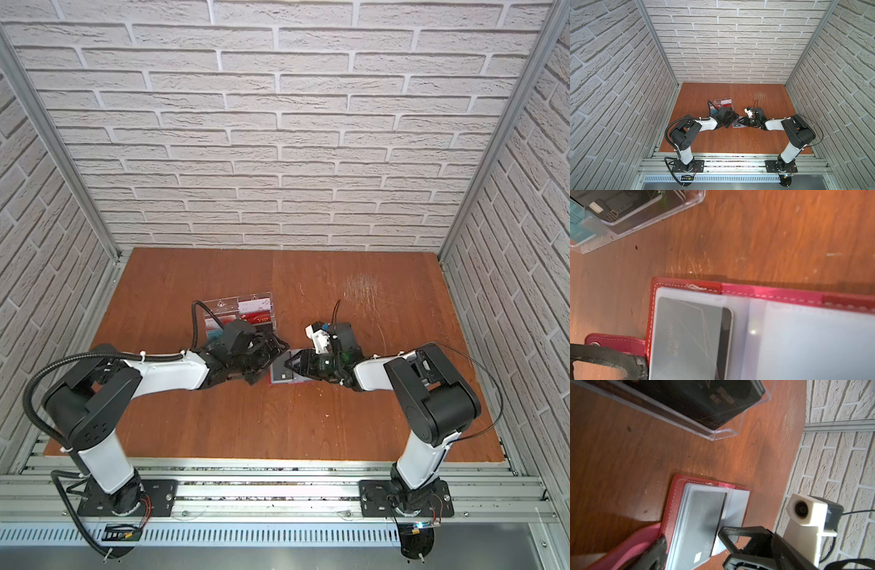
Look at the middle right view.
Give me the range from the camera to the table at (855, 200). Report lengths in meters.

About 0.086 meters from the camera.

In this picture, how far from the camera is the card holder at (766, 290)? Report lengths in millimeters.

About 101 millimeters from the camera.

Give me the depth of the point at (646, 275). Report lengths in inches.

6.3 inches from the camera.

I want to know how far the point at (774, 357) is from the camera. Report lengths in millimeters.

It's about 89 millimeters away.

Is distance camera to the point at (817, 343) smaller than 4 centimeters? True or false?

False.

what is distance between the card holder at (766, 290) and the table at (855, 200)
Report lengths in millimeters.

Around 38 millimeters, point to point.

